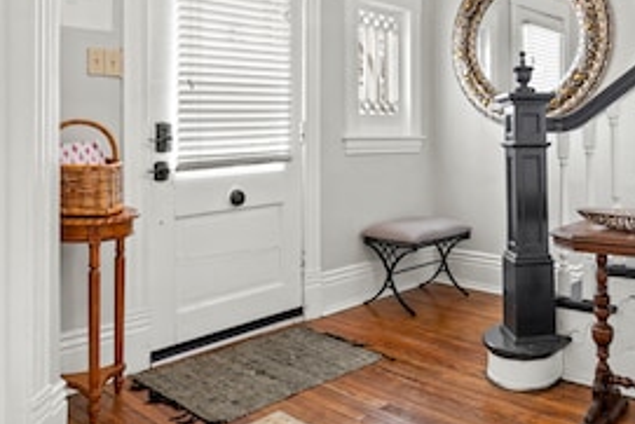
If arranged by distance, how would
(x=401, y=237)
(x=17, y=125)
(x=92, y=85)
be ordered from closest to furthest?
1. (x=17, y=125)
2. (x=92, y=85)
3. (x=401, y=237)

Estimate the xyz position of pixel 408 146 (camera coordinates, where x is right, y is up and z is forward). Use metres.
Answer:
(0.65, 0.47, 4.31)

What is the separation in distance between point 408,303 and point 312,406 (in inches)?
60.1

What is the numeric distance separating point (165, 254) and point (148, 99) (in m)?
0.74

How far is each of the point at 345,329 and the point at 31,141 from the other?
206cm

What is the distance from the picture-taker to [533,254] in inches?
105

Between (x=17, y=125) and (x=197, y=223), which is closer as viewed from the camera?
(x=17, y=125)

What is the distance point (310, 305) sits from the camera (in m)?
3.78

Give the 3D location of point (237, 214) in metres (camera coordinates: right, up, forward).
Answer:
(-0.40, 0.01, 3.44)

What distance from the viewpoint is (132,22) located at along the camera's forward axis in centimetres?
290

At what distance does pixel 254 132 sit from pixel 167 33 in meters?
0.69

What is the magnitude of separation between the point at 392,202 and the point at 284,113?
3.61ft

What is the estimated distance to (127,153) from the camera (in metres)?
2.97

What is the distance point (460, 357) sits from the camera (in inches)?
122

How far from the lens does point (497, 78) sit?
158 inches

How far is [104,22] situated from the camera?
2.82m

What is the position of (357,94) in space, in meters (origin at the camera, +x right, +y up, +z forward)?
(0.27, 0.76, 3.98)

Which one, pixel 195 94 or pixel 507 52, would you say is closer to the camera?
pixel 195 94

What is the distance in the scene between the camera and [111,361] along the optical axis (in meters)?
2.99

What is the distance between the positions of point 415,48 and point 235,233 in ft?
6.25

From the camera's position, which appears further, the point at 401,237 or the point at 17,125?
the point at 401,237

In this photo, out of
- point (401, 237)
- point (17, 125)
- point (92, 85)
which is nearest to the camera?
point (17, 125)

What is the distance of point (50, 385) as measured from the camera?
228 centimetres
